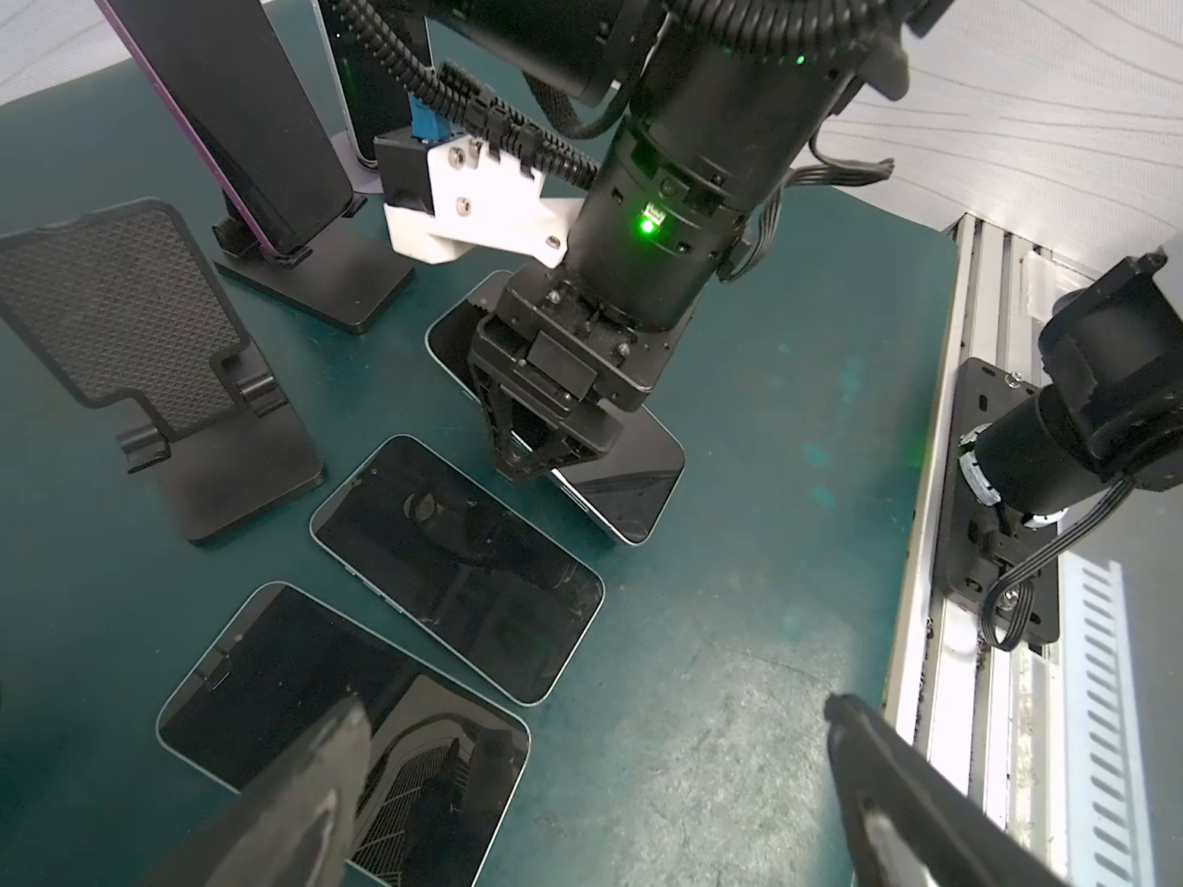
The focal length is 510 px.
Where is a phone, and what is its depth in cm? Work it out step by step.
Position in the image: (425, 536)
Edge pixels: (348, 478), (573, 651)
Apparent span = sqrt((573 - 348)**2 + (651 - 478)**2) = 284 px
Physical span ~ 15.0 cm
Depth = focal length * physical span / apparent span = 510 * 15.0 / 284 = 26.9 cm
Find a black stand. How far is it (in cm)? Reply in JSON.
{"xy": [344, 277], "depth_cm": 34.8}
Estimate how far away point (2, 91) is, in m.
0.40
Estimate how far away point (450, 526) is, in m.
0.28
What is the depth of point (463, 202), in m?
0.21
